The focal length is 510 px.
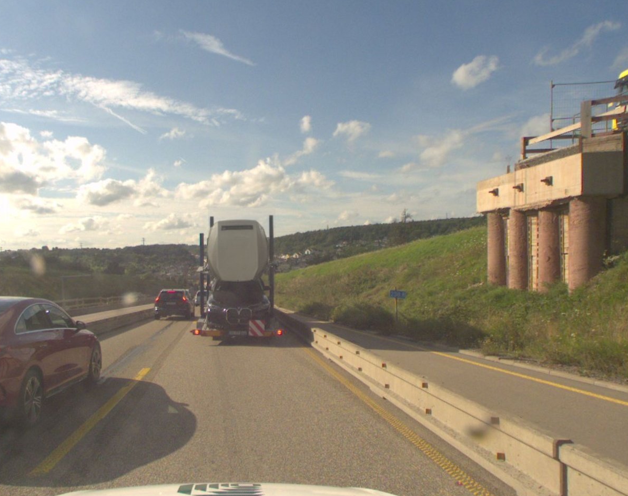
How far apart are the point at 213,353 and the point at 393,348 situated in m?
4.53

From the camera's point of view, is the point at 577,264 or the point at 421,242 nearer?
the point at 577,264

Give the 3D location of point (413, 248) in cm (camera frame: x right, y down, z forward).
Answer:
(885, 19, 5215)

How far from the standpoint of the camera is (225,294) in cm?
1443

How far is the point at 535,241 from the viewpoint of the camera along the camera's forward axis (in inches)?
783

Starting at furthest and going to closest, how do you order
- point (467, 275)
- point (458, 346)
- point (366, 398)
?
point (467, 275)
point (458, 346)
point (366, 398)

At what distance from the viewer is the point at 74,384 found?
6.64m

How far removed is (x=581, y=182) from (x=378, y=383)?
12076 millimetres

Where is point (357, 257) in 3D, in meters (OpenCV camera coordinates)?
(5.29, 1.55, 74.12)

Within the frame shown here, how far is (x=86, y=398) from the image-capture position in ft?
21.7

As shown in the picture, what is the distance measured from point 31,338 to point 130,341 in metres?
9.48

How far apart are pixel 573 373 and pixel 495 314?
267 inches

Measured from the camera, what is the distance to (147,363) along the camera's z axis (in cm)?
1006

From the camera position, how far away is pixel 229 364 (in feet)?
33.5

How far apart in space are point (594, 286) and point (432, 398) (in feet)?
41.9

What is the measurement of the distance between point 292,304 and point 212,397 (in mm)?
30441

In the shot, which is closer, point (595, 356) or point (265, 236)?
point (595, 356)

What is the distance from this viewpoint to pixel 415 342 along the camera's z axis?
1465 centimetres

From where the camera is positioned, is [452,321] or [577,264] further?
[577,264]

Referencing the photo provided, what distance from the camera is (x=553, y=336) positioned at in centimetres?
1206

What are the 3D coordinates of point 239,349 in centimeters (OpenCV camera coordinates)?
(-199, 255, 1272)

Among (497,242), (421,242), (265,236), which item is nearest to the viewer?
(265,236)

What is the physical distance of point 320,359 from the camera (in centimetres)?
1100
